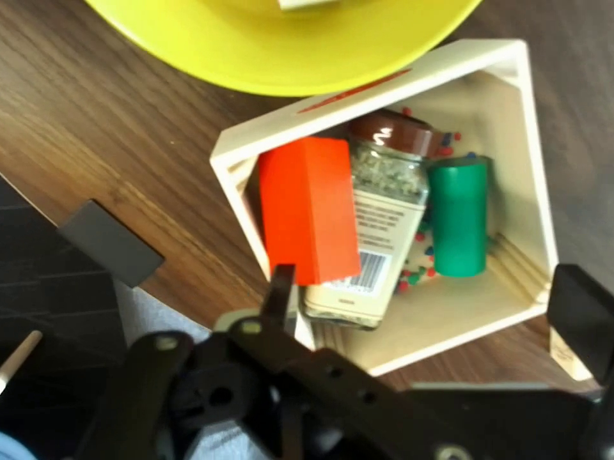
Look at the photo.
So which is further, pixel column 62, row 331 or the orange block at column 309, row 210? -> pixel column 62, row 331
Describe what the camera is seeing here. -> A black gripper is over a light wooden box holding a red-orange block, a glass jar with a brown lid and a green cylinder, with a yellow dish beside it on a wood-grain surface.
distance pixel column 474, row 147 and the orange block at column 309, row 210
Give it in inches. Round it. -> 5
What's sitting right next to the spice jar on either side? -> A red-orange block is on one side of the jar and a green cylinder is on the other.
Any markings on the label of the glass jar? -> Yes, the cream label has a black-and-white barcode and small lines of print.
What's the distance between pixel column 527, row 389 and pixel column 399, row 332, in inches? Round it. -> 6
